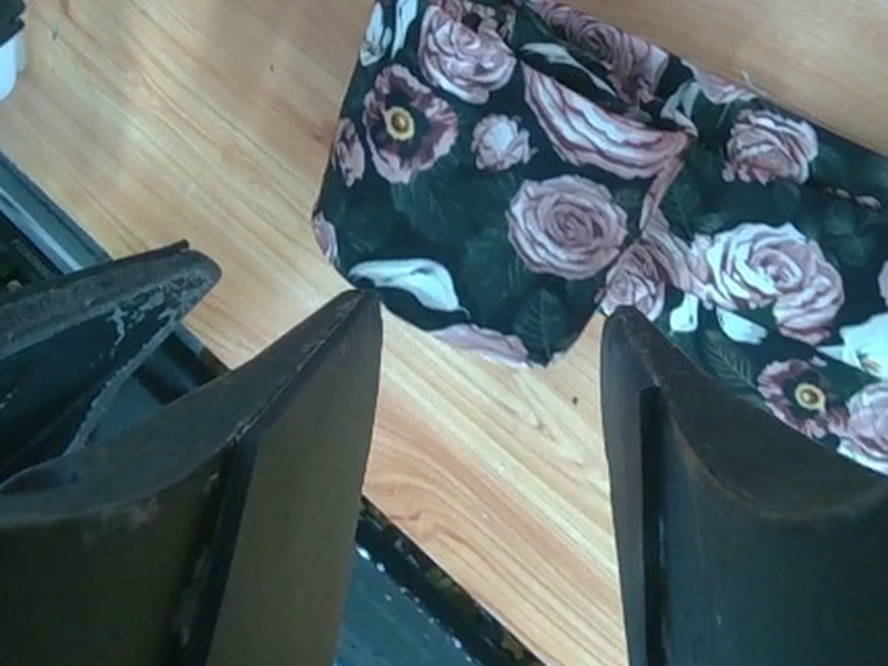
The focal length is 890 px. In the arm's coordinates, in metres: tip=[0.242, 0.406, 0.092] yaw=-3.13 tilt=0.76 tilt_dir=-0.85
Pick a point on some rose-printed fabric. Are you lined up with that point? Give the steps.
Rose-printed fabric: pixel (570, 180)
Spot straight below the gripper: (564, 261)
Offset right in the image ≈ -0.001 m
Offset up in the image ≈ 0.015 m
Image right, in the arm's axes = (cos(yaw), sin(yaw)) = (cos(-3.13), sin(-3.13)) = (-1.000, -0.012)
Image up, in the arm's axes = (-sin(yaw), cos(yaw)) = (0.012, -1.000)
Move = offset right · image right + offset up · image up = -0.001 · (-1.000, -0.012) + 0.015 · (0.012, -1.000) = (0.001, -0.015) m
Target = tip + move = (0.242, 0.406) + (0.001, -0.015) = (0.243, 0.391) m
Length of the move = √(0.001² + (-0.015)²) = 0.015 m
Lined up (within 0.02 m)? 0.015 < 0.02, so yes
